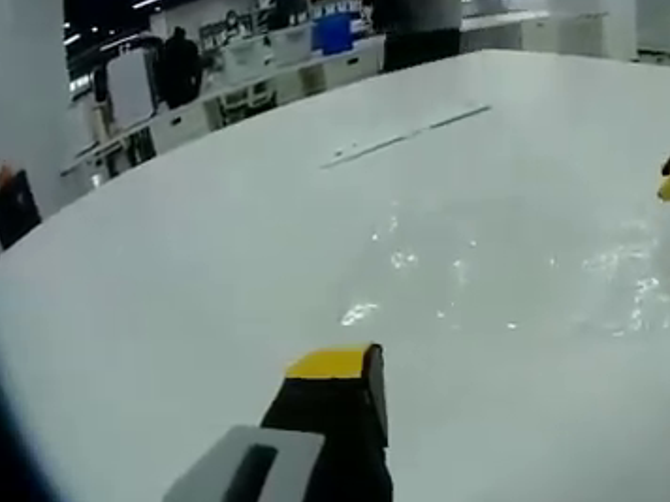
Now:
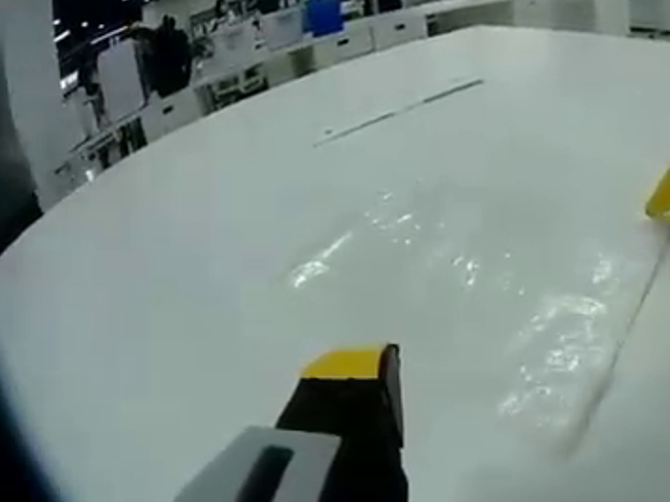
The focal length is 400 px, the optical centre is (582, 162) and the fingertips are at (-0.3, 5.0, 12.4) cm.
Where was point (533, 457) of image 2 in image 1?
[539, 462]
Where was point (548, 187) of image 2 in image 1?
[553, 207]
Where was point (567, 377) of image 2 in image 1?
[572, 385]
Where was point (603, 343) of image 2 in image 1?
[607, 351]
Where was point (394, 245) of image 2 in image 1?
[399, 261]
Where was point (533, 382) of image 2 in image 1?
[537, 389]
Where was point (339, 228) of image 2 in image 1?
[345, 246]
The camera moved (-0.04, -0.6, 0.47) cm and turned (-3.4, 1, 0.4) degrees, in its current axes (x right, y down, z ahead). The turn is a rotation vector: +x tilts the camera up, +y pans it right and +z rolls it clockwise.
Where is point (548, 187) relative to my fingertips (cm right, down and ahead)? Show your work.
In image 1: (553, 207)
Lens distortion: small
With the camera's turn undone = (553, 207) rotated by (3.4, -1, -0.4) degrees = (546, 183)
Shift in y = 183 − 187 = -4 px, too small to triangulate
Estimated depth ≈ 33.8 cm
Right of the camera = (x − centre x) × depth / focal length = (548 − 582) × 33.8 / 400 = -2.9 cm
Down from the camera = (y − centre y) × depth / focal length = (187 − 162) × 33.8 / 400 = 2.1 cm
Offset = (right, down, depth) − fingertips = (-2.9, 2.1, 33.8) − (-0.3, 5.0, 12.4) = (-2.6, -2.9, 21.4) cm
Between the fingers? no
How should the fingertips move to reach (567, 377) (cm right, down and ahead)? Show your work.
In image 1: (572, 385)
Lens distortion: too large to triangulate
Estimated depth ≈ 17.5 cm
Right of the camera ≈ -0.7 cm
Down from the camera ≈ 10.5 cm
Offset = (right, down, depth) − fingertips = (-0.7, 10.5, 17.5) − (-0.3, 5.0, 12.4) = (-0.4, 5.5, 5.1) cm
Between the fingers? no
